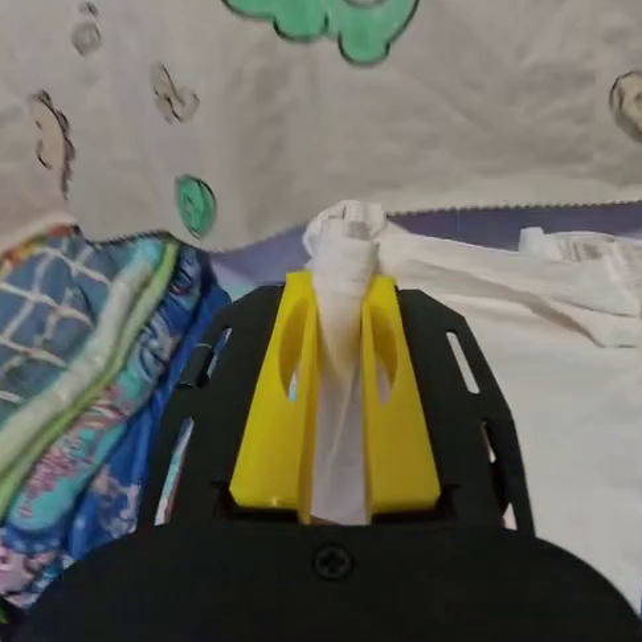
From where the picture was taken, point [137, 68] is about 24.2 centimetres away.
Weighing point [392, 433] against point [220, 94] for camera distance, the nearer is point [392, 433].
A straight line from point [220, 94] to point [135, 278] would be 28.2 centimetres long.
A straight line from point [137, 68] to point [393, 518] would be 34.4 centimetres long.
The depth of point [135, 278] is 44.1 centimetres.
The range from the camera to point [391, 424] is 7.8 centimetres.
